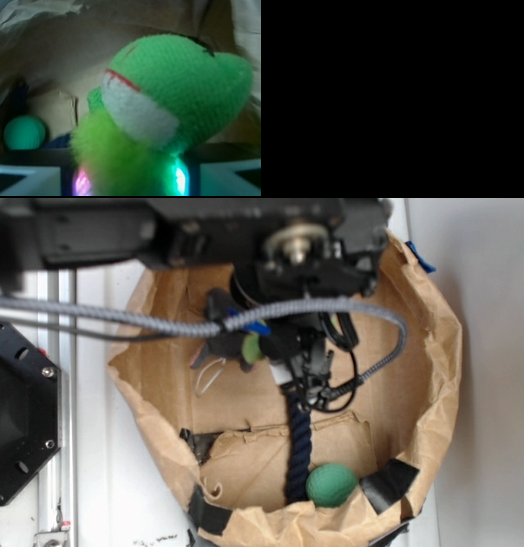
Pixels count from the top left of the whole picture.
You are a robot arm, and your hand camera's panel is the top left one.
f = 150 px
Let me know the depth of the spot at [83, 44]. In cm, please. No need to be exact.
17 cm.
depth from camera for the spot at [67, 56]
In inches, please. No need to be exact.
7 in.
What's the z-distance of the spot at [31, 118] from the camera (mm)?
155 mm.
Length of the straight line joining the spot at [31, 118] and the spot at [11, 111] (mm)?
28 mm.
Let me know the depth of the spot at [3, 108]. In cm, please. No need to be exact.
16 cm.
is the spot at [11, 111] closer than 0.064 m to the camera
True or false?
False.
